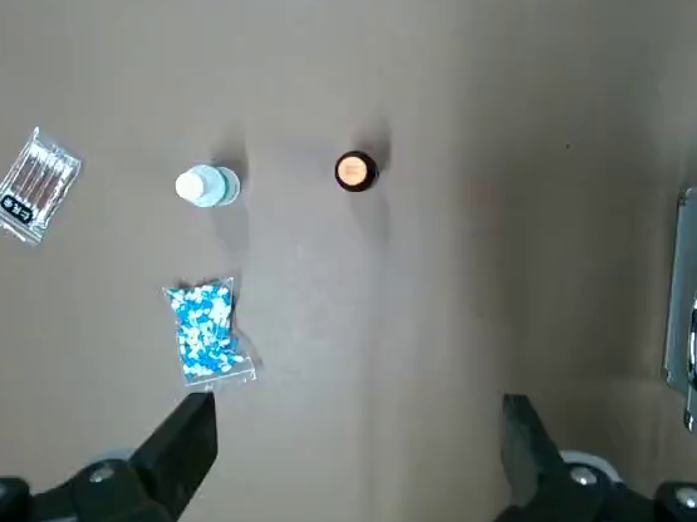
> To pick up the small white bottle, how wide is it across?
a: 4.4 cm
b: 1.5 cm
c: 2.2 cm
d: 3.1 cm
a
